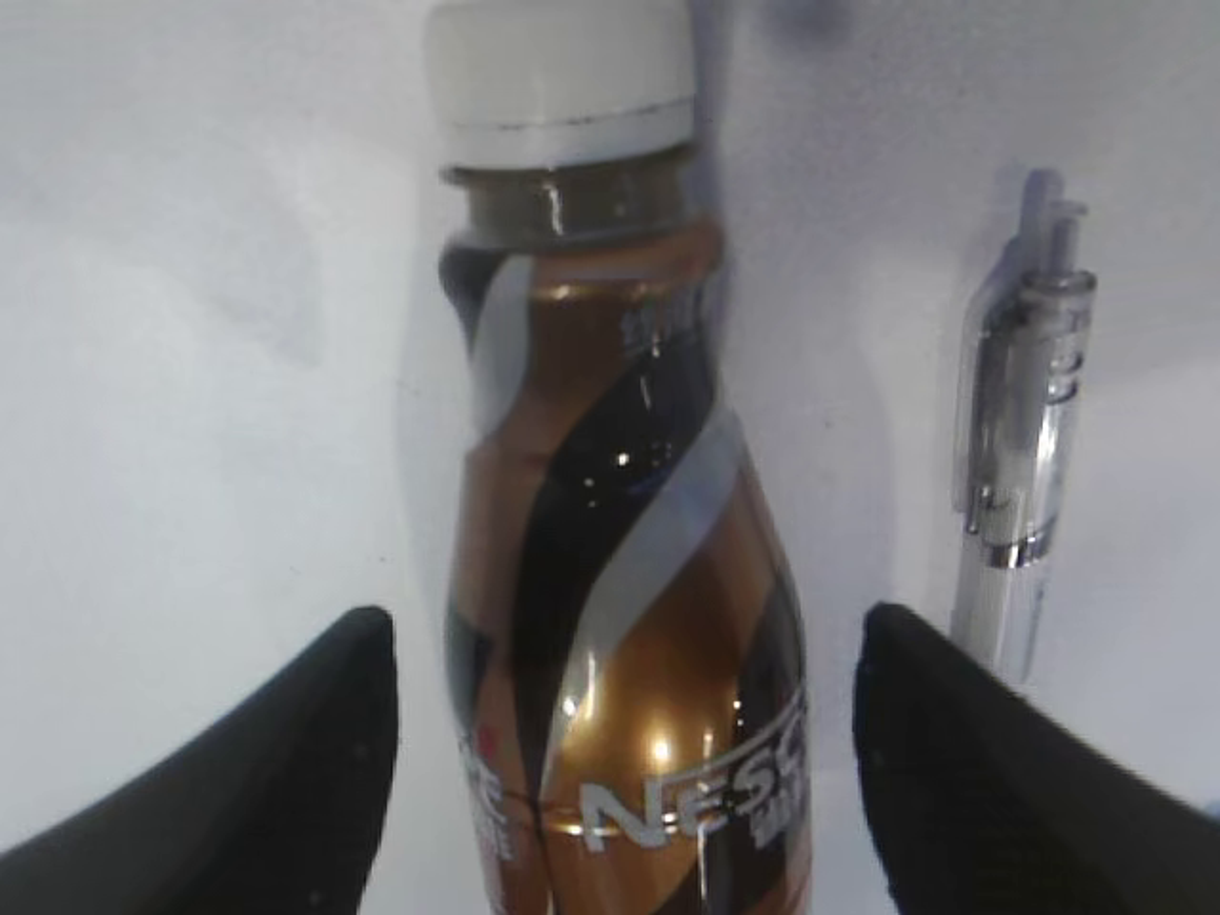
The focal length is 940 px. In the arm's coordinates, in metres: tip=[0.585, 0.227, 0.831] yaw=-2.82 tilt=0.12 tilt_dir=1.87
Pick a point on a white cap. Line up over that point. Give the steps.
White cap: at (544, 84)
Going straight down, the gripper lands at: (628, 661)
Gap right in the image: about -0.010 m
Gap up in the image: about 0.069 m
Image right, in the arm's axes = (cos(yaw), sin(yaw)) = (cos(-2.82), sin(-2.82)) = (-0.949, -0.316)
Image up, in the arm's axes = (-sin(yaw), cos(yaw)) = (0.316, -0.949)
Move = gap right * image right + gap up * image up = -0.010 * (-0.949, -0.316) + 0.069 * (0.316, -0.949) = (0.031, -0.062) m
Target = tip + move = (0.585, 0.227) + (0.031, -0.062) = (0.616, 0.165) m
Length of the move = sqrt(0.031^2 + (-0.062)^2) = 0.069 m
Lined up to begin with (within 0.02 m)? 0.069 >= 0.02, so no
